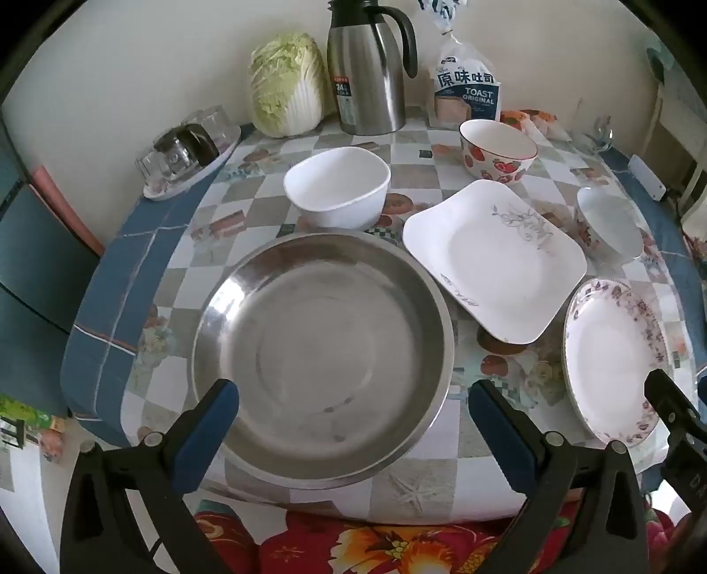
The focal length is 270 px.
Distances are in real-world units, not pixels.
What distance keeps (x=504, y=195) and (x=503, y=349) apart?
0.613ft

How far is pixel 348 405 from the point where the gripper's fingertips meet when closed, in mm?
99

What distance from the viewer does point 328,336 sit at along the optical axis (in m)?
0.248

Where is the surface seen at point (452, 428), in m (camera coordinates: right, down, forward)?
(0.081, 0.101, 0.192)

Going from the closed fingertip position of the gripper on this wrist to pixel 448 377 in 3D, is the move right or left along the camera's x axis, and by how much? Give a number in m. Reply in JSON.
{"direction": "right", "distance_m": 0.070}

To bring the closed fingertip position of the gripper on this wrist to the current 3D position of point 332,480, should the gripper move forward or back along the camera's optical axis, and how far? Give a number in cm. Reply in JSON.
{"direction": "forward", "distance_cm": 2.9}

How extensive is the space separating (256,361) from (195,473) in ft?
0.622

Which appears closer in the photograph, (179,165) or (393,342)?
(393,342)

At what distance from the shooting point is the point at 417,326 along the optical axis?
238 millimetres

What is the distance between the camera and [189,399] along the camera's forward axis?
23.5 cm

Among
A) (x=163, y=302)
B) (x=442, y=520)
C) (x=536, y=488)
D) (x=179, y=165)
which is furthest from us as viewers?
(x=179, y=165)

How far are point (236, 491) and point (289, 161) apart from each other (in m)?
0.465

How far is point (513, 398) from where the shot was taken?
0.194m

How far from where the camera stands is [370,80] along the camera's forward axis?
0.328m

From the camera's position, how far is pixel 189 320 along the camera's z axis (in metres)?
0.282

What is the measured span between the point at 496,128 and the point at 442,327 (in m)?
0.336

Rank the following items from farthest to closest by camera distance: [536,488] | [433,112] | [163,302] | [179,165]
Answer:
[179,165] > [433,112] > [163,302] > [536,488]

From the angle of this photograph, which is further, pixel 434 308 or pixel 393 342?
pixel 393 342

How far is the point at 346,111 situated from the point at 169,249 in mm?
378

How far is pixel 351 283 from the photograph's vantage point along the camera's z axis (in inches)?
10.70

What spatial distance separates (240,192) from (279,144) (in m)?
0.147

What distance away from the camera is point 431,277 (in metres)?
0.236

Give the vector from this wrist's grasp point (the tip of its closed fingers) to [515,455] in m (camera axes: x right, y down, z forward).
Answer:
(0.051, 0.013, -0.067)

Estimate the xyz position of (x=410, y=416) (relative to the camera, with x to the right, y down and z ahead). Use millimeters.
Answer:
(45, 86, 191)

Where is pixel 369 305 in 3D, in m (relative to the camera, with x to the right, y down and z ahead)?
(0.016, 0.002, 0.258)

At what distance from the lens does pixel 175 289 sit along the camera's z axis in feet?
1.018

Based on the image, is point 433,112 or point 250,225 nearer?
point 250,225
